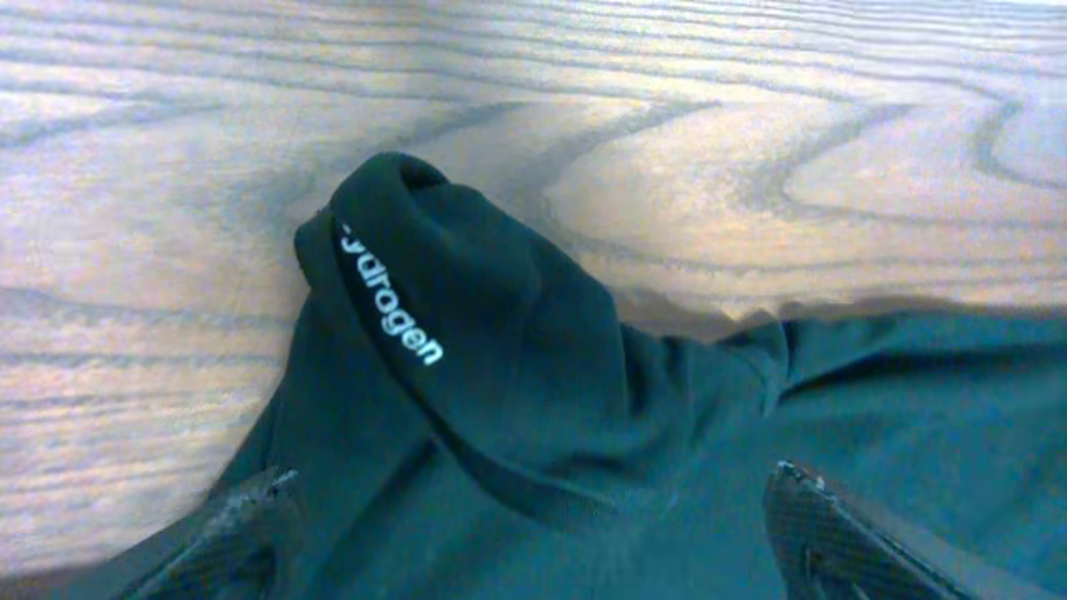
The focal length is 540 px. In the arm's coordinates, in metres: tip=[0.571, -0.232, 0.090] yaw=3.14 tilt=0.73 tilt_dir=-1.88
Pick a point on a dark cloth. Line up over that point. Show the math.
Dark cloth: at (551, 415)
Going straight down, the gripper lands at: (471, 466)
Gap right in the image ≈ 0.021 m
Gap up in the image ≈ 0.015 m
Image right, in the arm's axes = (cos(yaw), sin(yaw)) = (cos(3.14), sin(3.14)) = (-1.000, 0.002)
Image up, in the arm's axes = (-sin(yaw), cos(yaw)) = (-0.002, -1.000)
Move = gap right × image right + gap up × image up = 0.021 × (-1.000, 0.002) + 0.015 × (-0.002, -1.000) = (-0.021, -0.015) m
Goal = tip + move = (0.571, -0.232) + (-0.021, -0.015) = (0.550, -0.247) m
Length of the move = √((-0.021)² + (-0.015)²) = 0.026 m
Lined up before moving (within 0.02 m)? 0.026 ≥ 0.02, so no
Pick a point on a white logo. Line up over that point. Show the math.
White logo: at (392, 309)
Going straight down, the gripper lands at: (471, 466)
Gap right in the image ≈ -0.026 m
Gap up in the image ≈ 0.044 m
Image right, in the arm's axes = (cos(yaw), sin(yaw)) = (cos(3.14), sin(3.14)) = (-1.000, 0.002)
Image up, in the arm's axes = (-sin(yaw), cos(yaw)) = (-0.002, -1.000)
Move = gap right × image right + gap up × image up = -0.026 × (-1.000, 0.002) + 0.044 × (-0.002, -1.000) = (0.026, -0.044) m
Goal = tip + move = (0.571, -0.232) + (0.026, -0.044) = (0.597, -0.276) m
Length of the move = √(0.026² + (-0.044)²) = 0.051 m
Lined up before moving (within 0.02 m)? 0.051 ≥ 0.02, so no
